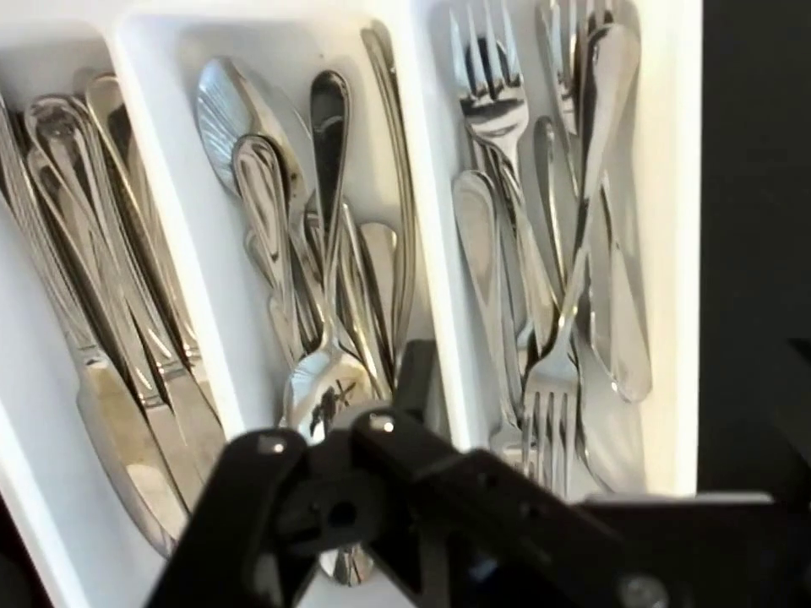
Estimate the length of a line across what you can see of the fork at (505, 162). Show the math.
True size ≈ 13.2 cm
Edges: (481, 39), (542, 349)
Size in the image = sqrt((542 - 481)^2 + (349 - 39)^2) = 316 px
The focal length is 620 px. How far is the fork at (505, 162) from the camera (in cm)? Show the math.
Depth = focal length * true size / size in the image = 620 * 13.2 / 316 = 25.9 cm
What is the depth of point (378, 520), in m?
0.12
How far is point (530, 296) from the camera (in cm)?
27.4
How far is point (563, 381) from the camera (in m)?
0.29
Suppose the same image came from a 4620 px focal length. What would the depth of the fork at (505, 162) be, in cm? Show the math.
Depth = focal length * true size / size in the image = 4620 * 13.2 / 316 = 193.0 cm
